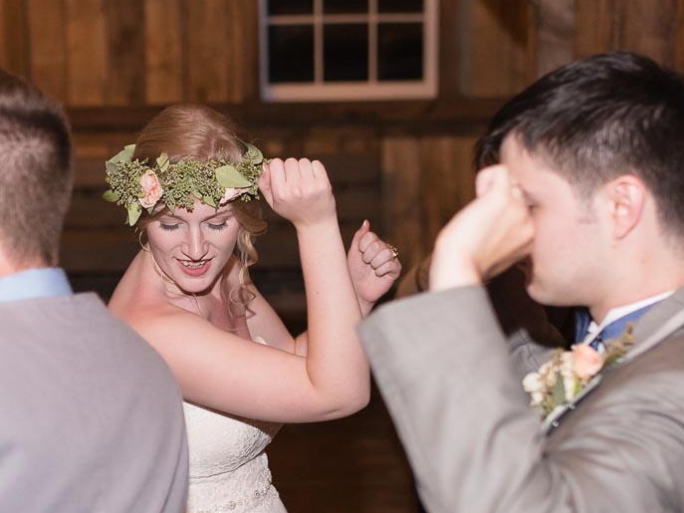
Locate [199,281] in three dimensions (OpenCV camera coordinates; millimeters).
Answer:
(-277, 48, 2578)

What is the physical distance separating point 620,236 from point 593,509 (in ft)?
1.28

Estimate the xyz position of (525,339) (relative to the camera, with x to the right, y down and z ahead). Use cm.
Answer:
(30, 14, 221)

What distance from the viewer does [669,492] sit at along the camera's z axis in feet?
4.71

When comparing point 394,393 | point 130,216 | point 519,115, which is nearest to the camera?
point 394,393

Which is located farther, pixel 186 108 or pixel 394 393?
pixel 186 108

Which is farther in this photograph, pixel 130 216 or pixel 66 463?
pixel 130 216

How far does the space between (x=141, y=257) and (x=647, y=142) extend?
1.33 meters

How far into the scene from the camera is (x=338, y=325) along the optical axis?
2.20 m

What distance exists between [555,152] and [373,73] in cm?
724

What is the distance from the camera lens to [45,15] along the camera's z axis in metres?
8.35

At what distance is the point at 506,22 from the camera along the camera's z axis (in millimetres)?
8430

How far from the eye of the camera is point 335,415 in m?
2.26

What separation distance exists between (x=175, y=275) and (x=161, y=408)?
1012 millimetres

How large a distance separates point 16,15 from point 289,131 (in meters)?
1.86

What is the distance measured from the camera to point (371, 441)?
6.36 m

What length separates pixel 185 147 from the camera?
8.51 ft

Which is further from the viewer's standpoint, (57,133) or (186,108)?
(186,108)

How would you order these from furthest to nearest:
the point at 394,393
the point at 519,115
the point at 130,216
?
the point at 130,216 > the point at 519,115 > the point at 394,393

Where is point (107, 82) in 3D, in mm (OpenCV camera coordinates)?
(-1492, -1104, 8433)

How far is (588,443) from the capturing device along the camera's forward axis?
1457 millimetres

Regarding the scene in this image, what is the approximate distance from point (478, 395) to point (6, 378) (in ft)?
1.60

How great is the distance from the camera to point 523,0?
8101mm
